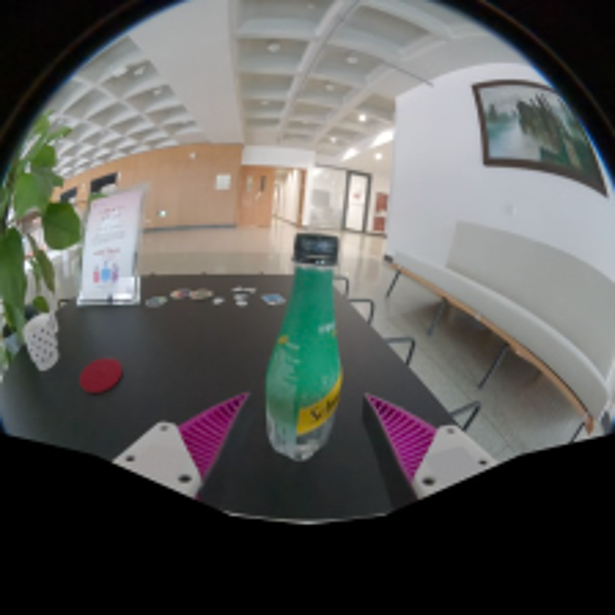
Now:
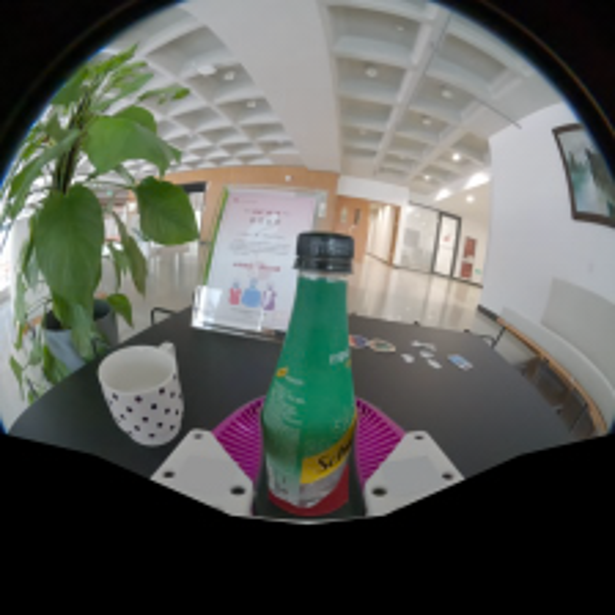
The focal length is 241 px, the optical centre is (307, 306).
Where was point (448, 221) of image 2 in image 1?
[358, 178]
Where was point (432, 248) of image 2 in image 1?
[342, 206]
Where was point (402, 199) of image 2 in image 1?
[308, 162]
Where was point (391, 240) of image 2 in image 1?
[298, 202]
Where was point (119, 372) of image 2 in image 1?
[31, 330]
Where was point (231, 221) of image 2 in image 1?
[92, 222]
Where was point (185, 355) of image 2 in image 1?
[69, 323]
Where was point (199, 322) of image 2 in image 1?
[79, 301]
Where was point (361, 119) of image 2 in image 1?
[262, 91]
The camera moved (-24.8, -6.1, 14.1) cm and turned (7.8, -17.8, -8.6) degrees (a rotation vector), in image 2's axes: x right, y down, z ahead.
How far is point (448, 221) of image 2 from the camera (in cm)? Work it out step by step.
Match in image 1: (358, 178)
Lens distortion: too large to triangulate
Estimated depth ~ 619.7 cm
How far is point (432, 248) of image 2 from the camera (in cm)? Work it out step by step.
Match in image 1: (342, 206)
Lens distortion: too large to triangulate
Estimated depth ~ 650.0 cm
